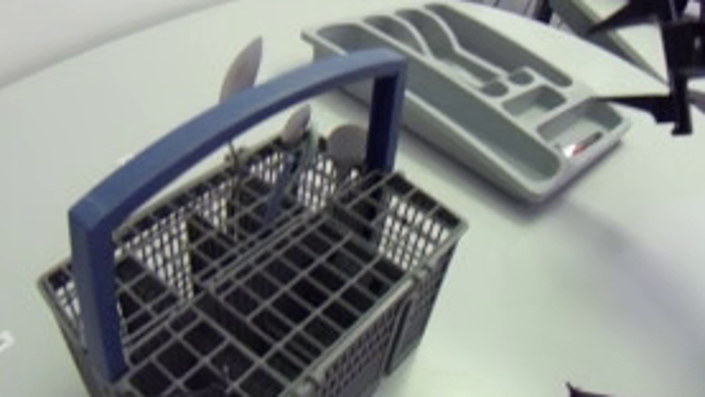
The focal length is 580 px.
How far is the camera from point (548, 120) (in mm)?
655

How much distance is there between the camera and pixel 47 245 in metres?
0.45

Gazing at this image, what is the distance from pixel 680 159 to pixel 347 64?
25.03 inches

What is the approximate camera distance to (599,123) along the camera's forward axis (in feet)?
2.43

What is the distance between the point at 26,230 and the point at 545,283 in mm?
474

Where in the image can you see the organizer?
[495, 156]

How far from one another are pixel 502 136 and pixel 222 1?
1.783 ft

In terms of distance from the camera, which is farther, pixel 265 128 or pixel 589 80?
pixel 589 80

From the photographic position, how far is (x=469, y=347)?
43.1cm

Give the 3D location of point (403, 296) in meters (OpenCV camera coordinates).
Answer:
(0.027, 0.053, 0.307)

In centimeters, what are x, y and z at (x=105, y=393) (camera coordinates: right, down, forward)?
(-13.6, 10.2, 28.0)

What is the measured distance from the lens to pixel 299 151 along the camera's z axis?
385 mm

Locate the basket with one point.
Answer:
(357, 352)

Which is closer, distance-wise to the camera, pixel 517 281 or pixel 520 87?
pixel 517 281

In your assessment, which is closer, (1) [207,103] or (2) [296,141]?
(2) [296,141]

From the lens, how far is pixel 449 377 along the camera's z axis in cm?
40.6

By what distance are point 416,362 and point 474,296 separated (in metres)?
0.09

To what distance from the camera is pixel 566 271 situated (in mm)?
511

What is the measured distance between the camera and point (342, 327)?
29.7cm
